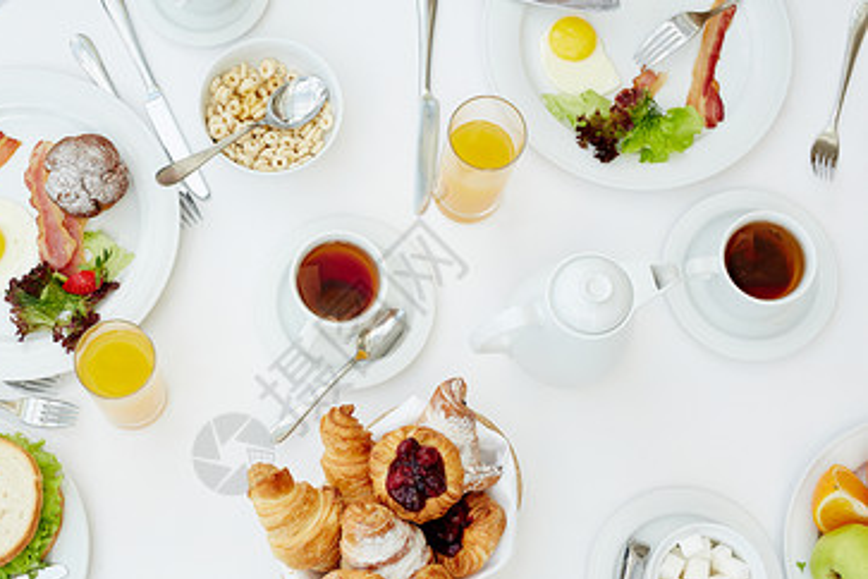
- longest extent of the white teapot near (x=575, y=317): 16.8 cm
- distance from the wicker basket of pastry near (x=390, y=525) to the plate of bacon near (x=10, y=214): 43.9 cm
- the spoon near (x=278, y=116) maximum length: 16.5 cm
